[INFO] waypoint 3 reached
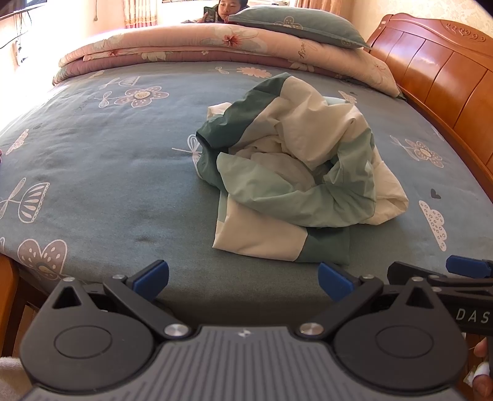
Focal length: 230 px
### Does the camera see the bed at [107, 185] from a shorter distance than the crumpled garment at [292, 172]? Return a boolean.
False

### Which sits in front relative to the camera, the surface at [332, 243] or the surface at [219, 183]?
The surface at [332, 243] is in front.

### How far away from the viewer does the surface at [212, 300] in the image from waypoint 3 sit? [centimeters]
Estimated at 26.4 centimeters.

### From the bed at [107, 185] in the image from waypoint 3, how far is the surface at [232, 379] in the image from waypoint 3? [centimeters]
40.9 centimeters or so.

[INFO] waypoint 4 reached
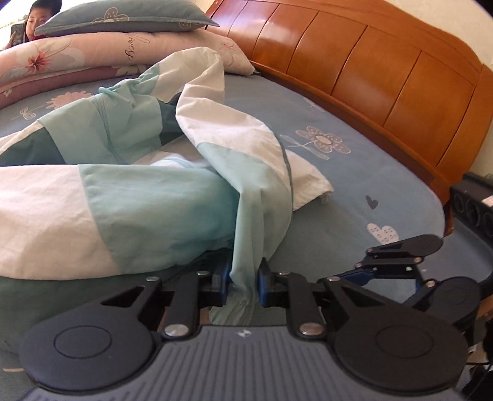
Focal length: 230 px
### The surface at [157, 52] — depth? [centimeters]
The surface at [157, 52] sits about 63.5 centimeters away.

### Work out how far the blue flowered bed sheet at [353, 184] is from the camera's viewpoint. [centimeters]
It's about 45.5 centimeters away.

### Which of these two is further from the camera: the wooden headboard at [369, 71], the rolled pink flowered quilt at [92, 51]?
The wooden headboard lies farther out.

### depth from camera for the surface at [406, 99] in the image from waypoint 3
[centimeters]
Approximately 96.4 centimeters.

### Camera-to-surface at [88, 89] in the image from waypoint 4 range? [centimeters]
Maybe 50.5 centimeters.

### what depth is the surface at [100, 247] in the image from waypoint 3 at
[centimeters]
Maybe 28.4 centimeters.

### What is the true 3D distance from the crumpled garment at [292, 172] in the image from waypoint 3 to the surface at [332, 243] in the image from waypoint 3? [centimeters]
11.3 centimeters

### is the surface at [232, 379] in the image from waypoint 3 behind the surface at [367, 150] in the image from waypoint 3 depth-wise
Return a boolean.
False

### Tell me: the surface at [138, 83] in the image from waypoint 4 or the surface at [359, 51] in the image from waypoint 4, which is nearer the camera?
the surface at [138, 83] in the image from waypoint 4

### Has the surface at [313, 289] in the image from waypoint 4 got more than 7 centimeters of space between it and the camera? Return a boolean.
True

